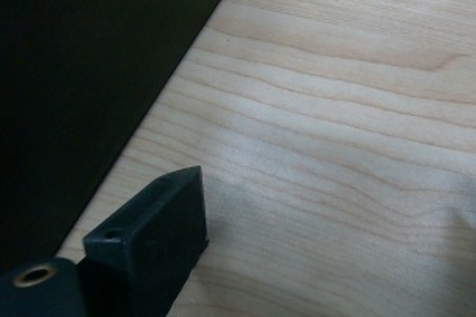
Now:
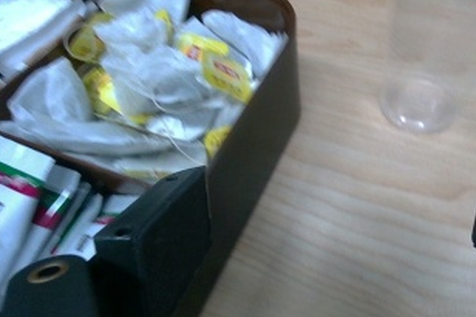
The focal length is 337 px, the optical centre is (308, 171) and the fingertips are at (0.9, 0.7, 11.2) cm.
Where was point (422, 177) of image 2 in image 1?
[395, 45]
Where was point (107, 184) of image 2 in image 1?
out of view
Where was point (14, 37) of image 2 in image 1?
out of view
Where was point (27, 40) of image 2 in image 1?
out of view
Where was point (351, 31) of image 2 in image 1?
out of view
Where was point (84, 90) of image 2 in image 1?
out of view
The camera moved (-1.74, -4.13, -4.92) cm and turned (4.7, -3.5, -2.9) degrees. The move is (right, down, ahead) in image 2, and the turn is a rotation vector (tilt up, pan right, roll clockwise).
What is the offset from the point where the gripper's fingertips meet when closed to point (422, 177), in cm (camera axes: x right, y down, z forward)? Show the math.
In image 1: (395, 45)
Lens distortion: small
With the camera's turn undone = (395, 45) rotated by (-4.7, 3.5, 2.9) degrees = (420, 79)
Disparity in y = 79 - 177 = -98 px
Pixels from centre = 79 - 171 = -92 px
Depth = (focal length * move down - pixels from centre * move ahead) / disparity = (337 * (-4.13) - (-92) * (-4.92)) / (-98) = (-1391.81 - 452.64) / (-98) = -1844.45 / (-98) = 18.8 cm
Right of the camera = (x - centre x) * depth / focal length = (422 - 308) * 18.8 / 337 = 6.4 cm
Down from the camera = (y - centre y) * depth / focal length = (177 - 171) * 18.8 / 337 = 0.3 cm
Offset = (right, down, depth) - fingertips = (6.4, 0.3, 18.8) - (0.9, 0.7, 11.2) = (5.5, -0.4, 7.6) cm
Between the fingers? no
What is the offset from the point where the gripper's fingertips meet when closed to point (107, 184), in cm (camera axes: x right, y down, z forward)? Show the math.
In image 1: out of view, so can't triangulate
Depth by eye ≈ 14.3 cm
Right of the camera = (x - centre x) * depth / focal length = (107 - 308) * 14.3 / 337 = -8.5 cm
Down from the camera = (y - centre y) * depth / focal length = (184 - 171) * 14.3 / 337 = 0.6 cm
Offset = (right, down, depth) - fingertips = (-8.5, 0.6, 14.3) - (0.9, 0.7, 11.2) = (-9.4, -0.1, 3.1) cm
Between the fingers? no
